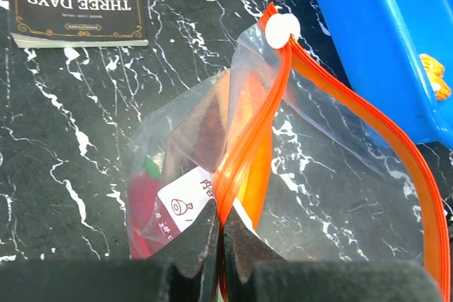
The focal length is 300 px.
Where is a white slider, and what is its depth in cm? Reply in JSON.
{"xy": [282, 30], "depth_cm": 14.6}
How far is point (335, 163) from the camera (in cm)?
40.1
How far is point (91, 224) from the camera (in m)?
0.32
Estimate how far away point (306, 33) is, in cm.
43.2
